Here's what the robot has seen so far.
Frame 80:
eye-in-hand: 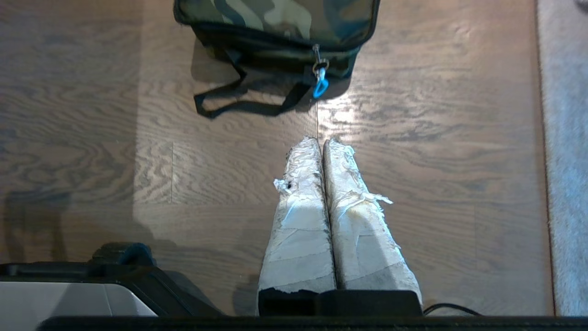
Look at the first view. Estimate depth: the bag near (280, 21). 44.4 centimeters
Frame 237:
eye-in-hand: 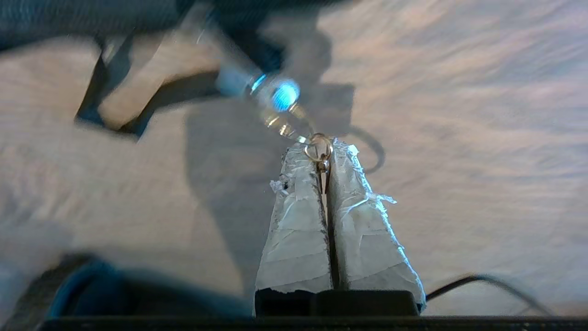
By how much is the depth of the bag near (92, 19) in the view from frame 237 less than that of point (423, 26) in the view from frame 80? 37.0 centimeters
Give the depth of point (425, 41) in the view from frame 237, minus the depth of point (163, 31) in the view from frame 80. -37.3 centimeters
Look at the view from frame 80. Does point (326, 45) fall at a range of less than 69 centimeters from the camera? Yes
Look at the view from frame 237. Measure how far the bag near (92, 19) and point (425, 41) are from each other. 27.8 centimeters
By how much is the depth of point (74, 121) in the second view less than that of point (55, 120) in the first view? 31.8 centimeters
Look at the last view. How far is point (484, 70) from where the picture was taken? 26.6 centimeters
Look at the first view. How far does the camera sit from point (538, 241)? 59.0 centimeters
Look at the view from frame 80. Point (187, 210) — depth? 60.3 centimeters
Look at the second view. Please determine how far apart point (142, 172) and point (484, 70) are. 37.1 centimeters
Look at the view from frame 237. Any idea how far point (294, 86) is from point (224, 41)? 7.2 centimeters
